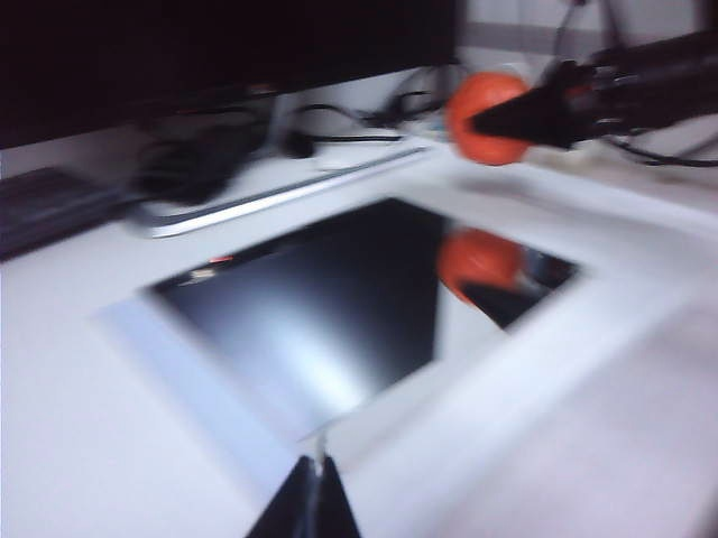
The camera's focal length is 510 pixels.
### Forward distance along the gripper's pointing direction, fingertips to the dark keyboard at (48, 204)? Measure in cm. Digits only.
30.4

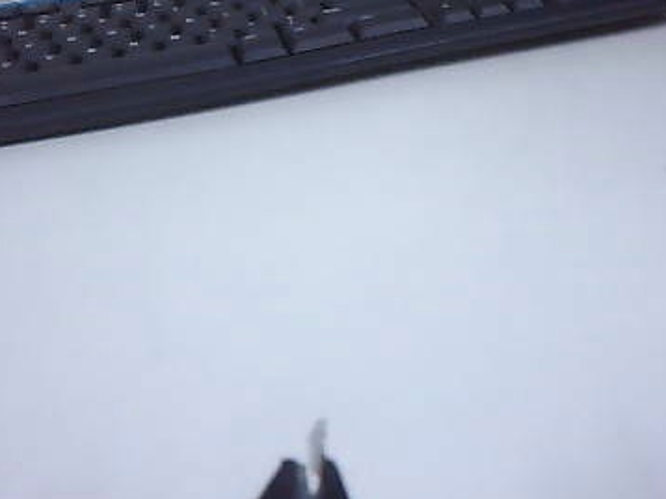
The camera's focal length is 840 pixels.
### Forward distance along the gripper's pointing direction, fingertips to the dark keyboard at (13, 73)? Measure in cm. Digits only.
26.3

